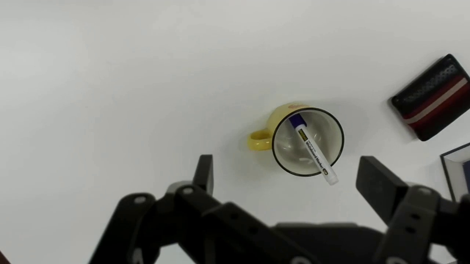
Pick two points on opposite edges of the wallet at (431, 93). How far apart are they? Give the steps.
Actual size ≈ 8.9 cm
Opposite edges: (418, 76), (453, 121)
Size in the image = √((453 − 418)² + (121 − 76)²) = 57 px
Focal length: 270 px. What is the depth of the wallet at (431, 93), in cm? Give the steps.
Distance from the camera = focal length × actual size / size in the image = 270 × 8.9 / 57 = 42.2 cm
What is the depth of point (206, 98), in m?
0.420
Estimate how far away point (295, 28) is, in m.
0.395
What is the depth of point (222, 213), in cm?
9.4
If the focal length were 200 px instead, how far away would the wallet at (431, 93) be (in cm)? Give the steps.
Distance from the camera = focal length × actual size / size in the image = 200 × 8.9 / 57 = 31.2 cm
